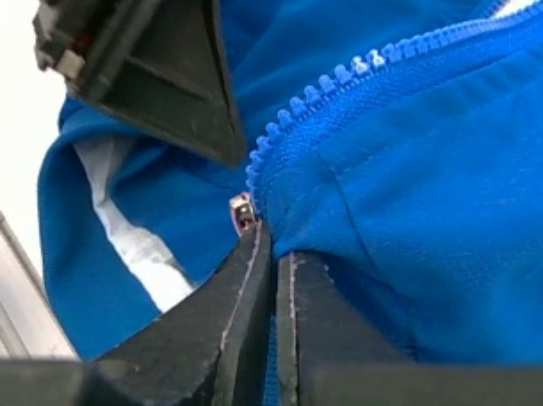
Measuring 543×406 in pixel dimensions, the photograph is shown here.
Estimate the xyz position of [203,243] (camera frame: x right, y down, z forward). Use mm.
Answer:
(-32, 19, 342)

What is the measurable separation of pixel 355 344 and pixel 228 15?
1.146ft

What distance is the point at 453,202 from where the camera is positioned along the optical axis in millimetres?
129

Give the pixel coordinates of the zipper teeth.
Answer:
[342, 77]

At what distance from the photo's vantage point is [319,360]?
0.262 feet

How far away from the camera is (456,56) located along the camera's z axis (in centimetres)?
13.8

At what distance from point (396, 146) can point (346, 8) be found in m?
0.267

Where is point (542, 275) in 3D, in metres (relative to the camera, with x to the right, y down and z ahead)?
(0.053, 0.014, 0.133)

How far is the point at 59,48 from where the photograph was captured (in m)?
0.260

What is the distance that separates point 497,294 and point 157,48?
0.191 metres

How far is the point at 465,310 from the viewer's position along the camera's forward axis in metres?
0.128

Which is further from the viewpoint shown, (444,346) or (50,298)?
(50,298)

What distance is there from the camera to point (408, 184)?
0.129m

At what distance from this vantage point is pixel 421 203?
0.419 feet

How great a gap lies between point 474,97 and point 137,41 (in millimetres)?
168

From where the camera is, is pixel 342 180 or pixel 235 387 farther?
pixel 342 180

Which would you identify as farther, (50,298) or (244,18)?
(244,18)

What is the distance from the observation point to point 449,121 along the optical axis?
0.449 ft
